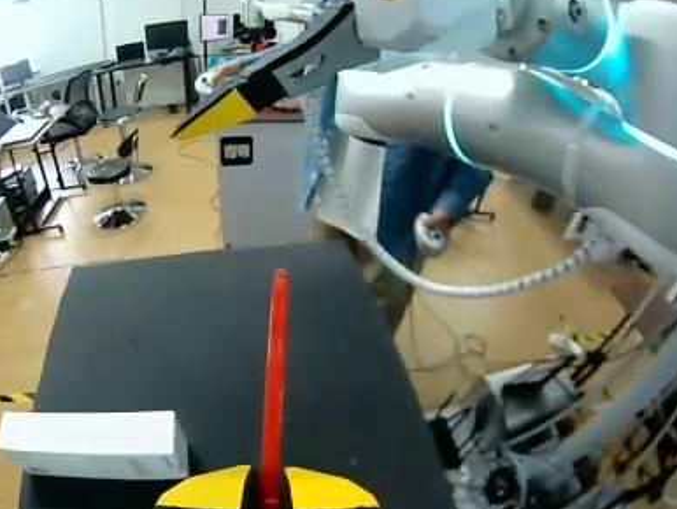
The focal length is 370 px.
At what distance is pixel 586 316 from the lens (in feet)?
7.123

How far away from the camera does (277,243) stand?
6.892ft

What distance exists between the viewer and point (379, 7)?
0.154 metres

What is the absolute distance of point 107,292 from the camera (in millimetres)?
695

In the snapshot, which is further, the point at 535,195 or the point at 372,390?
the point at 535,195

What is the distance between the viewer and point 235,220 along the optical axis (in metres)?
1.947

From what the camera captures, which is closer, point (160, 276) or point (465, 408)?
point (160, 276)

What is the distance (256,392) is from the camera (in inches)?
22.69

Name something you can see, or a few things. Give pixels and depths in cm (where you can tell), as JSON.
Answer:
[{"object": "red strap", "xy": [272, 385]}, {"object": "black table", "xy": [160, 330], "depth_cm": 64.2}]

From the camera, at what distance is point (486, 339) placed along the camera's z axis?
1.840 meters

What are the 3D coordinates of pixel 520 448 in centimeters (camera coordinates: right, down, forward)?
(67.7, 64.1, 107.7)

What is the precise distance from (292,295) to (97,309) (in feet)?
1.376

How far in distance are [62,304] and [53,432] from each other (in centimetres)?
40.5

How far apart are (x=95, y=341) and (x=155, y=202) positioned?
6.957ft

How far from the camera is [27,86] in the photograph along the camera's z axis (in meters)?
3.219

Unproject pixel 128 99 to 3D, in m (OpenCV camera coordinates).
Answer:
(-2.657, -2.207, 4.106)

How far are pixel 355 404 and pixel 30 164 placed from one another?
4089 mm
